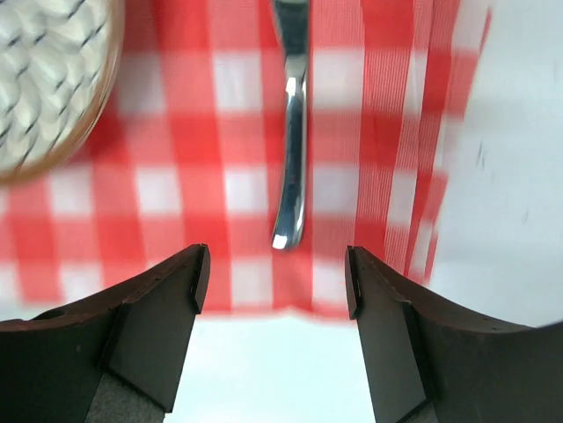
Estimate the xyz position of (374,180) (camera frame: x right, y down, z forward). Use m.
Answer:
(0.050, -0.017, 0.206)

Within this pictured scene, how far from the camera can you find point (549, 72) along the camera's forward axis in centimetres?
18.8

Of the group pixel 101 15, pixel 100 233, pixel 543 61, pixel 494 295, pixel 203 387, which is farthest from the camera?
pixel 203 387

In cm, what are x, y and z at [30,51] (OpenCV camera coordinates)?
(-14.0, -8.5, 18.5)

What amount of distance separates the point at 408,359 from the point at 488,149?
174mm

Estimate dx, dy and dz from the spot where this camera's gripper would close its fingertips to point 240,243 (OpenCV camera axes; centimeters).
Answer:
(-2.5, 0.3, 6.7)

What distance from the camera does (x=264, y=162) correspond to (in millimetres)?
206

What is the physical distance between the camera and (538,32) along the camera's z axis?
18.1 cm

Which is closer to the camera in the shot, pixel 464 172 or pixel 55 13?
pixel 55 13

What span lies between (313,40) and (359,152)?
0.216ft

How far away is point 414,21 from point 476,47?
0.036 meters

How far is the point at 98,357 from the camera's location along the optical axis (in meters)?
0.070

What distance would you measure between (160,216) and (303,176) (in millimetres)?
93

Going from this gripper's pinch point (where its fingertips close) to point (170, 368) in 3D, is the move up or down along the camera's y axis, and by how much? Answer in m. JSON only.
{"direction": "down", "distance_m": 0.032}

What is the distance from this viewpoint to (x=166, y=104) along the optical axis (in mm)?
196

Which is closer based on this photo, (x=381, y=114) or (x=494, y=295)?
(x=381, y=114)

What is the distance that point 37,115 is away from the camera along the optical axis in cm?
19.1

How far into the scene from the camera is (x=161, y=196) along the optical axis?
21.4 cm

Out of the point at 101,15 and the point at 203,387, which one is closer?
the point at 101,15

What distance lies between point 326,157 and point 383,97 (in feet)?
0.150

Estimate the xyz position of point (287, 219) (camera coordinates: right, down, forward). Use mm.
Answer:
(-1, 7, 212)

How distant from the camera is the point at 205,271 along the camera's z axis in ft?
0.506

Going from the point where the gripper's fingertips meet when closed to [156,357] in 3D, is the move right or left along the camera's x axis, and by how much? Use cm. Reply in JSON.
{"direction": "left", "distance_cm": 3.2}

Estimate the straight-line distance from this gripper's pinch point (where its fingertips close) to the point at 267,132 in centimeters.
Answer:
8.1

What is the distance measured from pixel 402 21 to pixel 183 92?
0.403 ft

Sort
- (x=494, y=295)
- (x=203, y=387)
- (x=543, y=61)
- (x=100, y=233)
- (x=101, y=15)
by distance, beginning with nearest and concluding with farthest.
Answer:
(x=101, y=15) → (x=543, y=61) → (x=100, y=233) → (x=494, y=295) → (x=203, y=387)

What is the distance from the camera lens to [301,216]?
0.691ft
